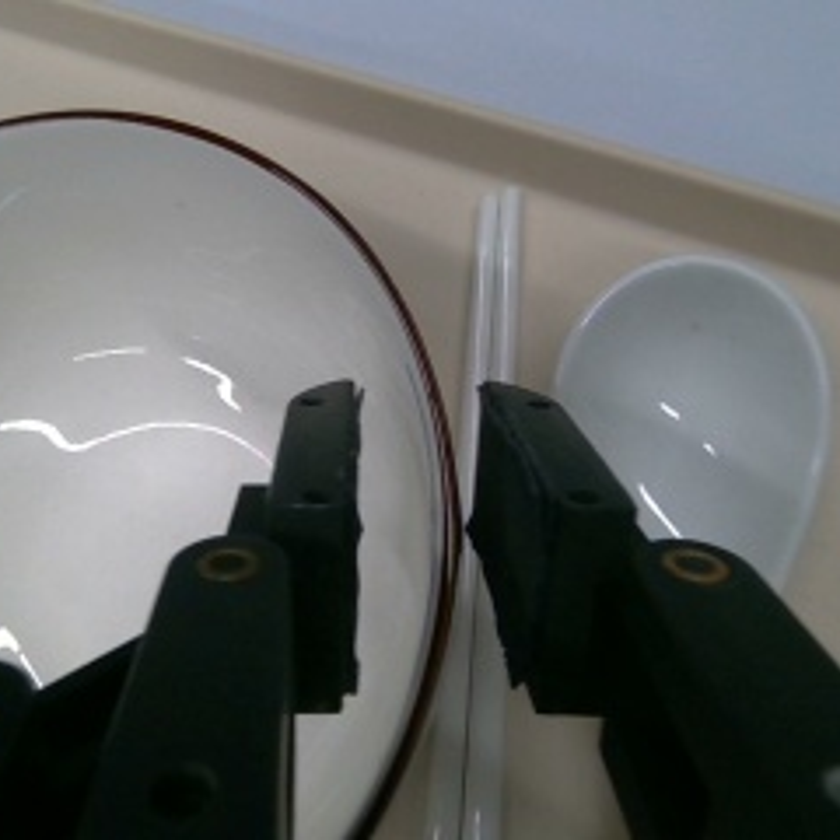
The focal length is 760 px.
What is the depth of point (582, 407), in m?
0.127
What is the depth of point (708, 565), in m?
0.072
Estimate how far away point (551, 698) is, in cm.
7.8
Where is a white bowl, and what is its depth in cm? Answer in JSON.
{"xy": [15, 435], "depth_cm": 16.1}
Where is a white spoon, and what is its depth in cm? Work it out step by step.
Pixel: (708, 383)
Endpoints: (565, 349), (823, 449)
Size in the image = √((823 - 565)² + (449 - 349)²) = 277 px
True size ≈ 4.4 cm
Depth = focal length × true size / size in the image = 760 × 4.4 / 277 = 12.1 cm
